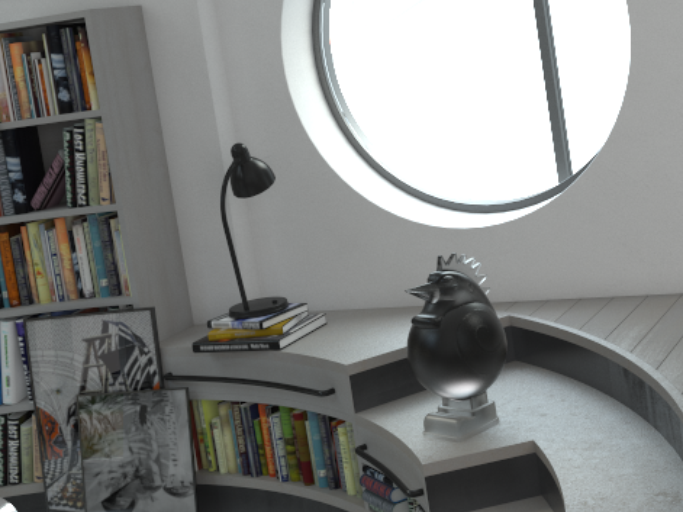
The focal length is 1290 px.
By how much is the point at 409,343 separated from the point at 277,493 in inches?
48.6

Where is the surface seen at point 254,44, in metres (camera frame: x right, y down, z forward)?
(-0.36, -0.87, 5.29)

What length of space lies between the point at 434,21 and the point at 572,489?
22284mm

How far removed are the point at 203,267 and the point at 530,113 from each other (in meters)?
20.1

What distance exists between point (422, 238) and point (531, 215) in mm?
476

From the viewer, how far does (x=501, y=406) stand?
4314 mm

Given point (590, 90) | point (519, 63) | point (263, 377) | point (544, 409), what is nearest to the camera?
point (544, 409)

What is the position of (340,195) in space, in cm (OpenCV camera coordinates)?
(0, -25, 526)

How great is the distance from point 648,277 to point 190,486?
1.95 m

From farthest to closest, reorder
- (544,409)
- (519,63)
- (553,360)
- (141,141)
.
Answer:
(519,63)
(141,141)
(553,360)
(544,409)

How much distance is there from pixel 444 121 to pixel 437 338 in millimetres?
21598

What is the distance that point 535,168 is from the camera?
2497 cm

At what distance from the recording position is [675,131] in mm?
4552

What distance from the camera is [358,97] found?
25.7 meters

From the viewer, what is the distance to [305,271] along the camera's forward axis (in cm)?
542

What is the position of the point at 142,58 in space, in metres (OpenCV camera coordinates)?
(-0.82, -0.82, 5.35)

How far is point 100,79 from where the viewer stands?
5.10 meters

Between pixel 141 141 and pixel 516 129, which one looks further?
pixel 516 129

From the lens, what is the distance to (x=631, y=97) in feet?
15.1

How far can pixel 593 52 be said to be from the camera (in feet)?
134

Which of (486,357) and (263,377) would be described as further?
(263,377)

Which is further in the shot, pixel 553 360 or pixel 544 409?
pixel 553 360

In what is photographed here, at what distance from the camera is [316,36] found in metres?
5.44
